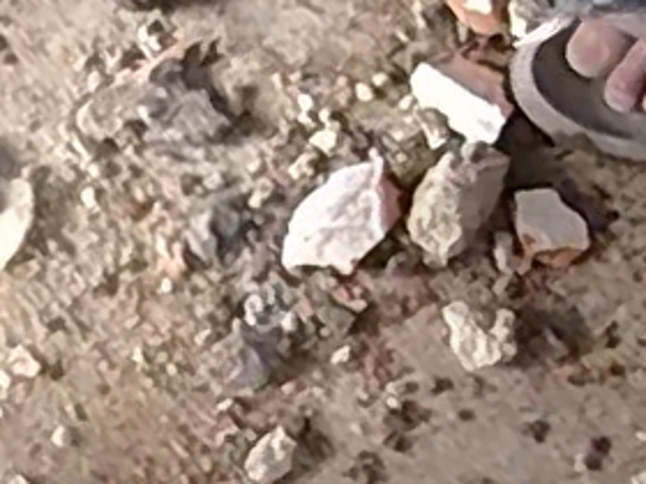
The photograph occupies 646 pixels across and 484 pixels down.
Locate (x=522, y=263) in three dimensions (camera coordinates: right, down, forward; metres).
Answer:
(0.092, 0.010, 0.590)

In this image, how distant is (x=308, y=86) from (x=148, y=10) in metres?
0.084

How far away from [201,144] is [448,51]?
0.125m

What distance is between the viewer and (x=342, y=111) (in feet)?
2.012

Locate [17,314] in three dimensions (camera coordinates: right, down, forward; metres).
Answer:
(-0.140, 0.033, 0.614)

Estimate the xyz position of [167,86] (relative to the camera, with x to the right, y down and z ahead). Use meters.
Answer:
(-0.073, -0.073, 0.614)

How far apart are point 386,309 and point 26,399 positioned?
0.554ft

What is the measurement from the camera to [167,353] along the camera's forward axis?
60.3 centimetres

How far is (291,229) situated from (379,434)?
0.102m

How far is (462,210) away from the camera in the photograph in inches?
22.82

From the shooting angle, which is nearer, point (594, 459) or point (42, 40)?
point (594, 459)

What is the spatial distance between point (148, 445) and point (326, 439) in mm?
81

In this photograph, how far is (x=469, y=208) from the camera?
0.581 m

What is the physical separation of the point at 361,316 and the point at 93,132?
0.154 m

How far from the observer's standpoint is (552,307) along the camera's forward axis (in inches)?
23.19

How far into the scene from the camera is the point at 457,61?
0.606m

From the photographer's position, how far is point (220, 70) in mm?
626

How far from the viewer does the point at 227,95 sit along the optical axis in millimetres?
622

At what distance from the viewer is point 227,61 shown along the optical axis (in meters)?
0.626
